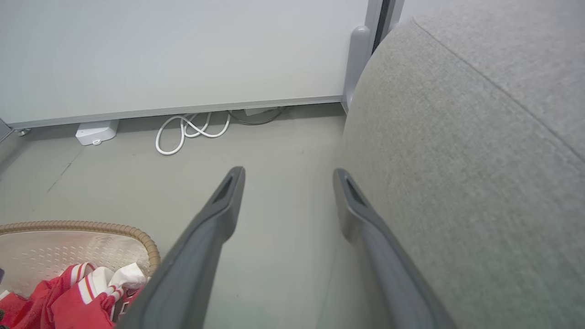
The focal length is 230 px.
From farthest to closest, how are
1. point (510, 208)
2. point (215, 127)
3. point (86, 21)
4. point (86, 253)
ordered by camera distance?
point (215, 127), point (86, 21), point (86, 253), point (510, 208)

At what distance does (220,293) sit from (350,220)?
0.359 meters

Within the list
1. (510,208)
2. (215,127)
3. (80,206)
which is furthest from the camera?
(215,127)

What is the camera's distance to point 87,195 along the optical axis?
1.614ft

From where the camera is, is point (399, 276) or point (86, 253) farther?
point (86, 253)

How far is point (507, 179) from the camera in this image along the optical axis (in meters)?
0.098

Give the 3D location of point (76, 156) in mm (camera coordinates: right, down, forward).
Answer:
(-572, -17, 575)

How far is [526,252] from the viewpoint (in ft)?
0.276

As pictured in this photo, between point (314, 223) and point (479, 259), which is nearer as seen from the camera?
point (479, 259)

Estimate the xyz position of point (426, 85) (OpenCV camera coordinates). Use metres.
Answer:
(0.098, -0.056, 0.160)

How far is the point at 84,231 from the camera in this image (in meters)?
0.268

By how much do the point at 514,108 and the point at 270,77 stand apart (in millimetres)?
481

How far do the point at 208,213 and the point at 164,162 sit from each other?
55.2 centimetres

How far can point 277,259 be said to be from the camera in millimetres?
388

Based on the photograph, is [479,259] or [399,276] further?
[479,259]

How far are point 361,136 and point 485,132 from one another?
5.69 inches

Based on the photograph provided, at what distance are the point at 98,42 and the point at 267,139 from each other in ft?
1.343

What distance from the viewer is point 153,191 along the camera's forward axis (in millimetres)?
494

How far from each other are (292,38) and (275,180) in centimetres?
30.5

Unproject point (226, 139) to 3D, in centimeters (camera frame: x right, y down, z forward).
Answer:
(-17.3, -6.3, 59.9)

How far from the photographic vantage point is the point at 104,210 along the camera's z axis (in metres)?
0.464

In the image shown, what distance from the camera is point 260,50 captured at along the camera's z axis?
0.480 m

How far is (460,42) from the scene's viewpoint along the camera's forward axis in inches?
6.08
